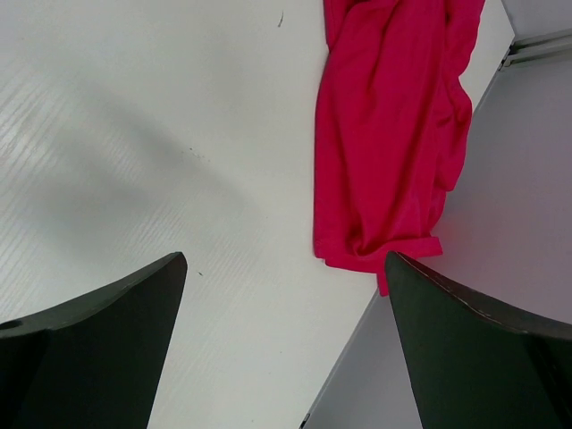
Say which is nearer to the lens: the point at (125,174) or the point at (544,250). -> The point at (125,174) is nearer the lens.
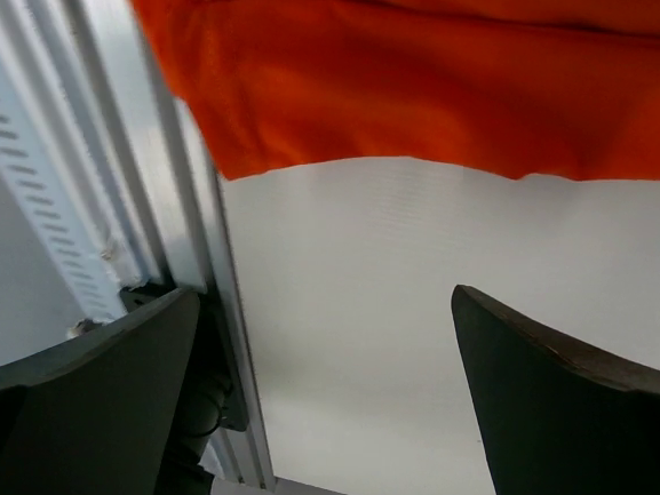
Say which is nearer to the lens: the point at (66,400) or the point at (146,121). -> The point at (66,400) is nearer the lens.
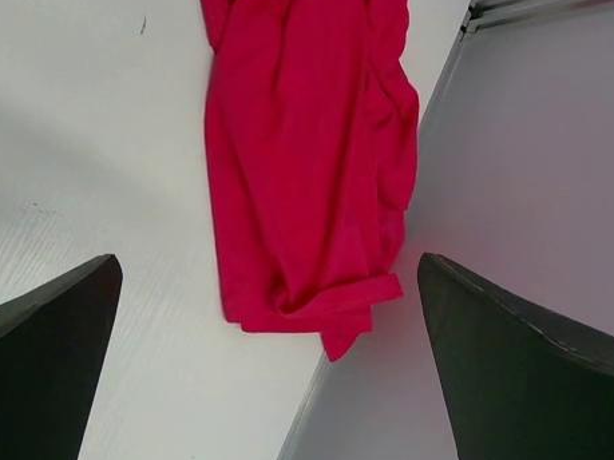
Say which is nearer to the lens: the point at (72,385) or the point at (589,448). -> The point at (589,448) is nearer the lens.
